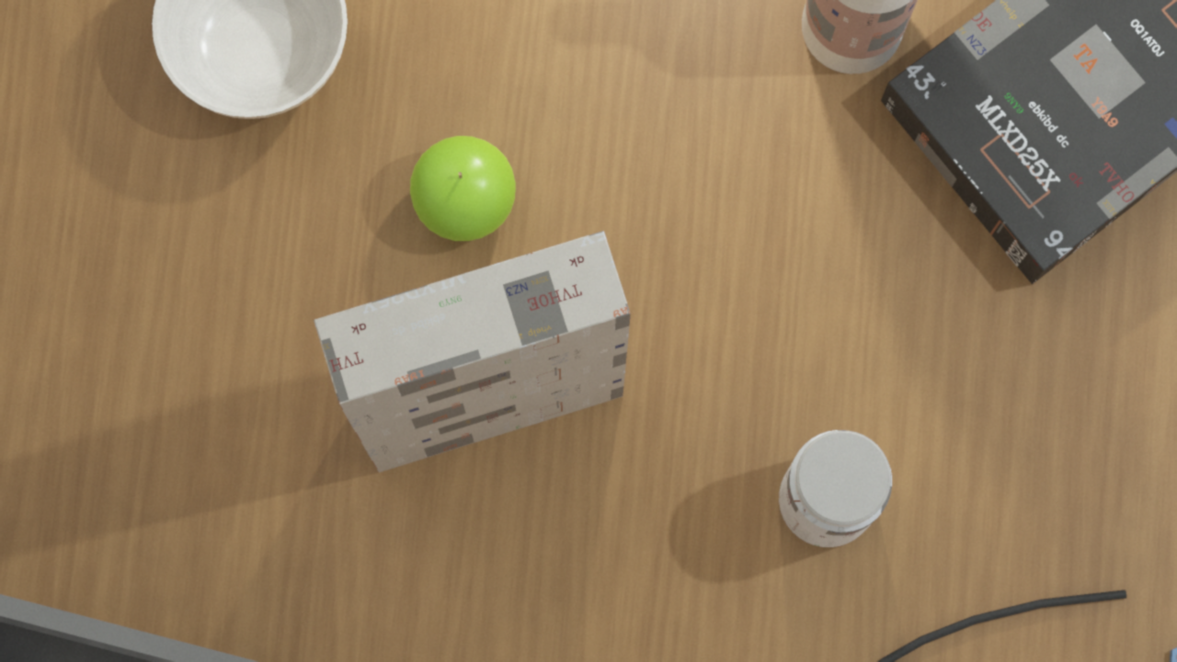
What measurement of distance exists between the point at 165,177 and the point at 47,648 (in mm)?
354

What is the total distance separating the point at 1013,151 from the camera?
1.916 m

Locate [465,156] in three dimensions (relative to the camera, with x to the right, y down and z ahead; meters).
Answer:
(-0.088, -0.124, 1.897)

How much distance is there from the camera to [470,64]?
1980 millimetres

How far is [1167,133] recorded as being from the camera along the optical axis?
1919mm

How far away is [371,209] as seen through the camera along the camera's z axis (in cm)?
196.0

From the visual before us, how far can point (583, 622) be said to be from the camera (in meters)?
1.905

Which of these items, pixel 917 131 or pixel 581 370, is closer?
pixel 581 370

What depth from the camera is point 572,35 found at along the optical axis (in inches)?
78.13

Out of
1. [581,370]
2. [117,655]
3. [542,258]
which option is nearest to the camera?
[542,258]

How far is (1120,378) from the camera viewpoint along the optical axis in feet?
6.359

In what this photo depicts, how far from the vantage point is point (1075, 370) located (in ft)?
6.362

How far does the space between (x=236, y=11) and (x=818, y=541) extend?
0.584 m

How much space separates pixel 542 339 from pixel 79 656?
0.492m

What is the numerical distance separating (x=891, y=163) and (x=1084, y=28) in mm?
170

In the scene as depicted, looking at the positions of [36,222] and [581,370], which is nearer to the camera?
[581,370]

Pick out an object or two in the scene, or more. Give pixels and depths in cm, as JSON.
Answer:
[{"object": "bowl", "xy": [249, 51], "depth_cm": 197.8}, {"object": "box", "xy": [481, 352], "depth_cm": 161.5}]

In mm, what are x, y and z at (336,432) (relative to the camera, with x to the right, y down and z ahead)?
(-183, 74, 1930)
